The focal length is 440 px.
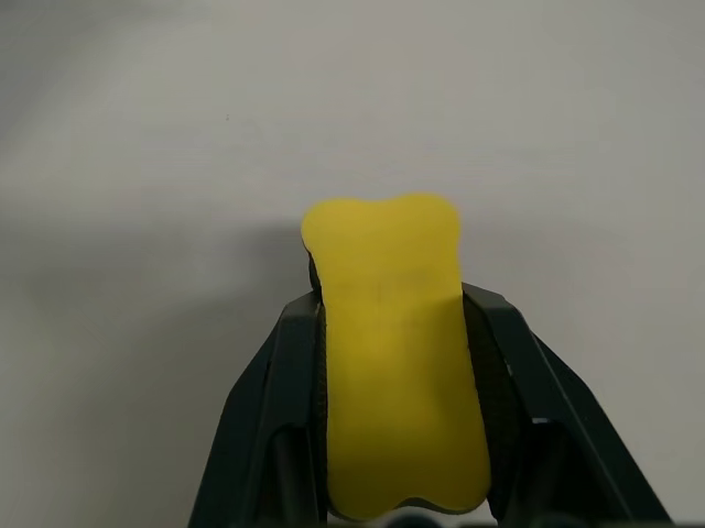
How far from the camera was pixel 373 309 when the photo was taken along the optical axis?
86 millimetres

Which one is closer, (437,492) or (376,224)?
(437,492)

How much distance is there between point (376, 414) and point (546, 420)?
0.091 ft

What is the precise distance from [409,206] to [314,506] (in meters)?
0.067

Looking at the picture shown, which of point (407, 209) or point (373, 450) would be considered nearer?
point (373, 450)

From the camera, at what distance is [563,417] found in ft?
0.198

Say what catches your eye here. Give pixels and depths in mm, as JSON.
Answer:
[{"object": "yellow bone-shaped eraser", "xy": [397, 352], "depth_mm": 81}]

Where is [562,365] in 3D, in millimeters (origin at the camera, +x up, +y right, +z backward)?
(-16, 34, -69)

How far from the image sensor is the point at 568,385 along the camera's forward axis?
0.065 m

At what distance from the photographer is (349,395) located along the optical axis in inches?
3.05

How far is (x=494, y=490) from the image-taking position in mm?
69

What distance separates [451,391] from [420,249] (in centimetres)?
3.1

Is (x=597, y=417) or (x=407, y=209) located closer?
(x=597, y=417)

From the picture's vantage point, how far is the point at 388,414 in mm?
75

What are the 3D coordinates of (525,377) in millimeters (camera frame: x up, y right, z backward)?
(-17, 27, -66)

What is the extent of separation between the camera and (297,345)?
2.87 inches

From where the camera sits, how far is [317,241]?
0.318 ft
